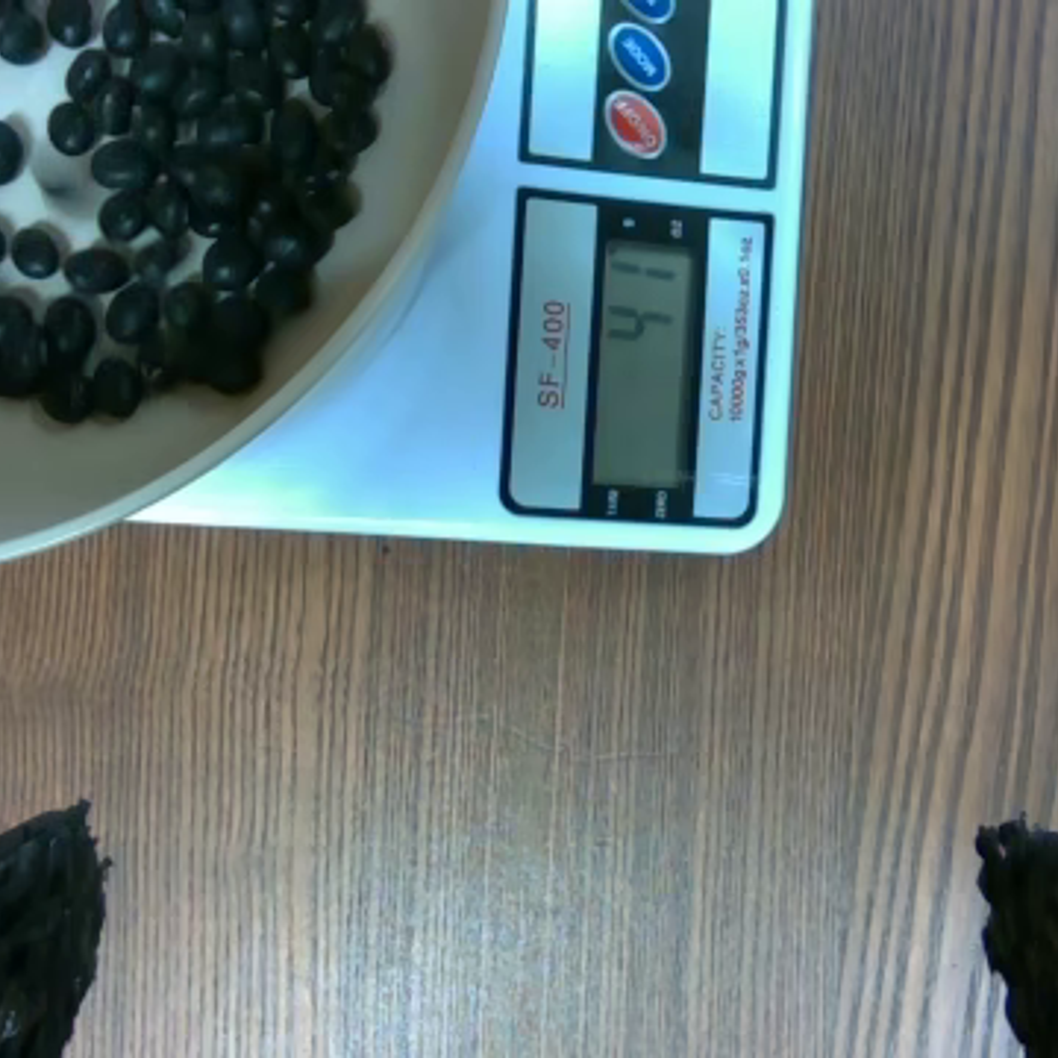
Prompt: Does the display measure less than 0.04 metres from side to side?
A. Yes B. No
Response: A

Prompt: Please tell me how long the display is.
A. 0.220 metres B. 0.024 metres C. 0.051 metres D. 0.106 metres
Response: C

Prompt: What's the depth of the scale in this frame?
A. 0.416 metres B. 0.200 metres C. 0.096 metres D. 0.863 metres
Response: B

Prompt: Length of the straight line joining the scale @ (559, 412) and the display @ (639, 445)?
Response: 0.018 metres

